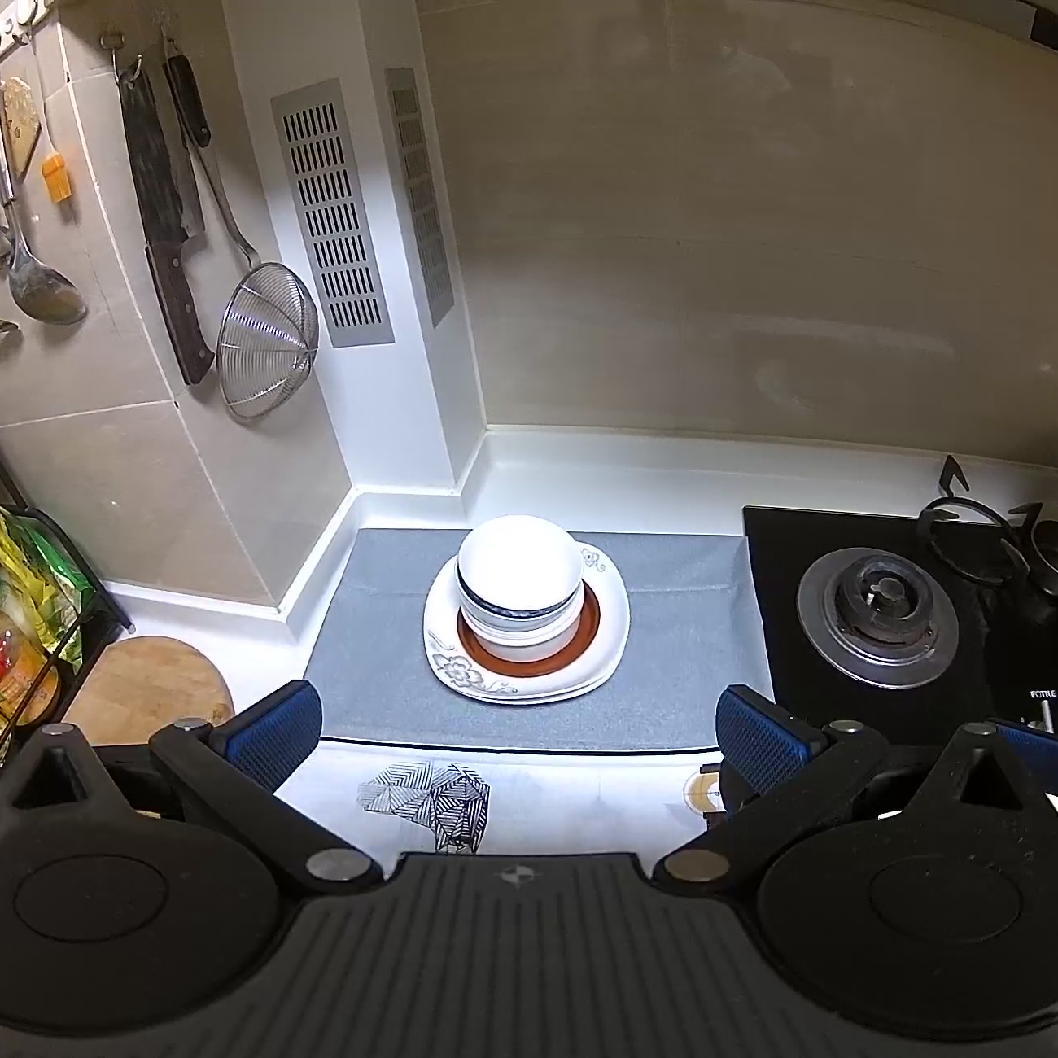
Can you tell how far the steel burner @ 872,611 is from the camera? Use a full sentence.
The steel burner @ 872,611 sits 22.3 in from the camera.
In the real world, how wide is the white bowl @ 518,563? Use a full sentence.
The span of the white bowl @ 518,563 from edge to edge is 4.5 in.
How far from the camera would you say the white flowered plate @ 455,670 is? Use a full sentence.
Along the camera's viewing axis, the white flowered plate @ 455,670 is 23.6 in out.
